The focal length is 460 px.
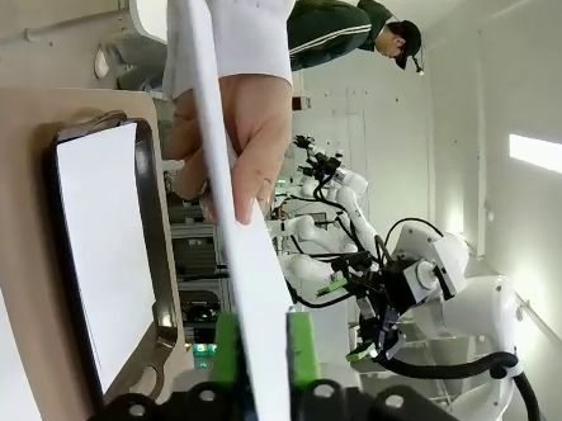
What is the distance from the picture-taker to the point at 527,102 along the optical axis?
249.2cm

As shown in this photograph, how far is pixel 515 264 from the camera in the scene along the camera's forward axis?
2871 mm

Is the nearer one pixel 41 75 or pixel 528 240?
pixel 41 75

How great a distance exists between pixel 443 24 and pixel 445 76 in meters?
0.467

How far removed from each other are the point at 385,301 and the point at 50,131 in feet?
1.574

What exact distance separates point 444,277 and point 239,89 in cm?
44.2

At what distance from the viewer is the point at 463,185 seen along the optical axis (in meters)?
3.738

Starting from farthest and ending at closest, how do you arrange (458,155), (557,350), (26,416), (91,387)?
1. (458,155)
2. (557,350)
3. (91,387)
4. (26,416)

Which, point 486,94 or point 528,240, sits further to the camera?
point 486,94

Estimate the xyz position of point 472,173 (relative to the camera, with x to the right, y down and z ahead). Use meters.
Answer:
(1.568, -0.294, 3.540)

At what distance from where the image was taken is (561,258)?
2.264 m

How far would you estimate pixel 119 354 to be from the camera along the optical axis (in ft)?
1.930

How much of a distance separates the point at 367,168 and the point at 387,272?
408.9 cm

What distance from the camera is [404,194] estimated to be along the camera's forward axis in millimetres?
4605

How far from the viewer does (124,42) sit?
2.388 meters

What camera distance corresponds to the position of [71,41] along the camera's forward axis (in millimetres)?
1882

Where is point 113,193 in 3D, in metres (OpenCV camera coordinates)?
(-0.225, -0.022, 0.592)
